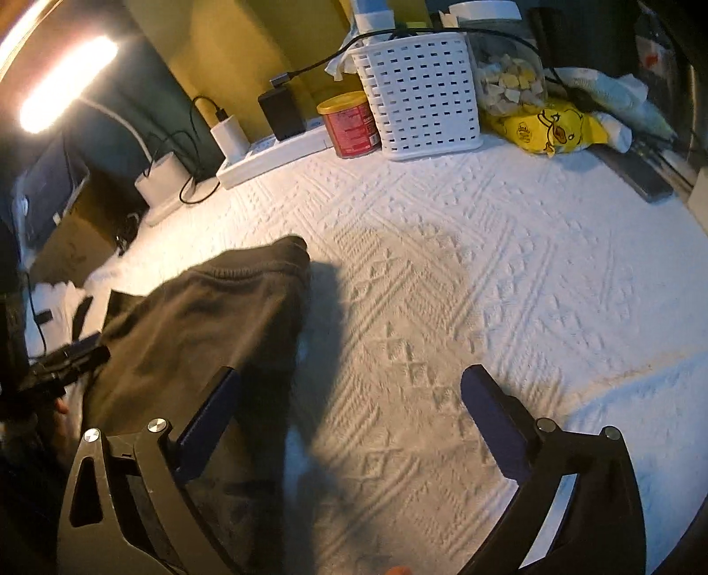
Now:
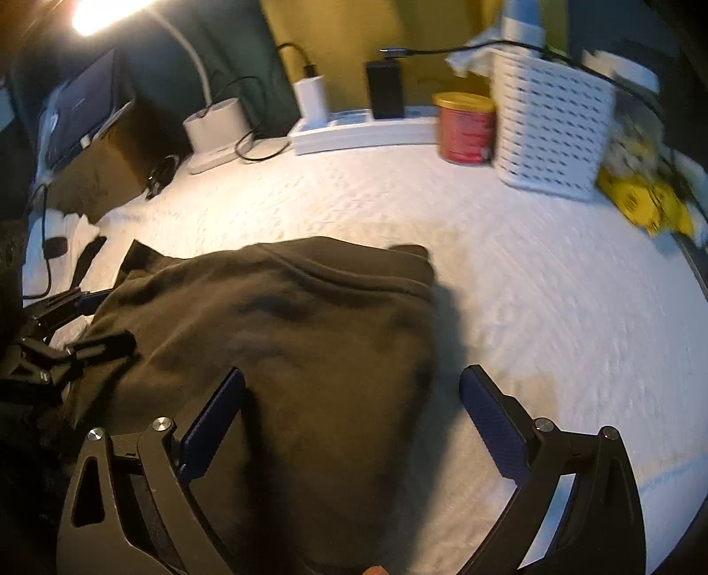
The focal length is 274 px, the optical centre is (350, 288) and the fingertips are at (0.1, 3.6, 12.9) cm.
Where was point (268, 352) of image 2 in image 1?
[202, 339]
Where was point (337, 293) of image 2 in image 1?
[235, 285]
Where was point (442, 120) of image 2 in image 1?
[327, 125]
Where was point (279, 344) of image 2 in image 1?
[208, 332]
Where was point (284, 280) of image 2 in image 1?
[204, 287]
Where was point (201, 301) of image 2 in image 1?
[160, 319]
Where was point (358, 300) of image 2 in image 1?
[247, 287]
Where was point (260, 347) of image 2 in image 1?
[196, 338]
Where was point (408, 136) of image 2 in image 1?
[311, 146]
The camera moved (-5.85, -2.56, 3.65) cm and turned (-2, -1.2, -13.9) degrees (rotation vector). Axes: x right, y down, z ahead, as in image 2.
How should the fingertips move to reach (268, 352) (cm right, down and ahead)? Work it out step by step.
Match in image 1: (202, 339)
Lens distortion: too large to triangulate
Depth by eye: about 11.8 cm
Right of the camera: about -3.7 cm
Down from the camera: about 2.9 cm
From the fingertips = (right, down, depth) - fingertips = (-3.7, 2.9, 11.8) - (0.1, 3.6, 12.9) = (-3.8, -0.7, -1.1) cm
Would the fingertips close on that exact spot? maybe
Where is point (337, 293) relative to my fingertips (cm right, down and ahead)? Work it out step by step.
Match in image 1: (235, 285)
Lens distortion: too large to triangulate
Depth by eye: about 12.5 cm
Right of the camera = (x - centre x) * depth / focal length = (337 - 350) * 12.5 / 274 = -0.6 cm
Down from the camera = (y - centre y) * depth / focal length = (293 - 288) * 12.5 / 274 = 0.2 cm
From the fingertips = (right, down, depth) - fingertips = (-0.6, 0.2, 12.5) - (0.1, 3.6, 12.9) = (-0.7, -3.4, -0.4) cm
Would the fingertips close on that exact spot? no
